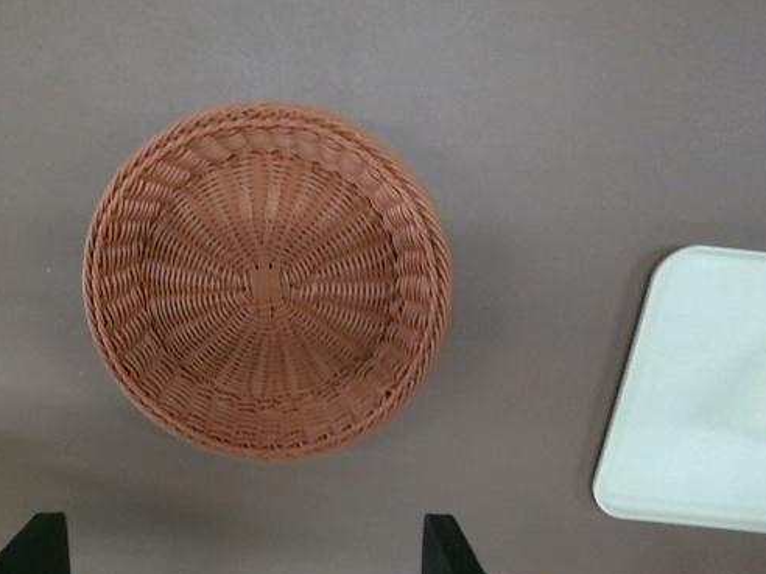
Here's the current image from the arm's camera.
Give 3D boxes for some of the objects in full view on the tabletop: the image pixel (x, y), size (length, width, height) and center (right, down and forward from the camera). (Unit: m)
- brown wicker basket: [263, 280]; [0.283, 0.281, 0.057]; [-0.096, 0.001, 0.497] m

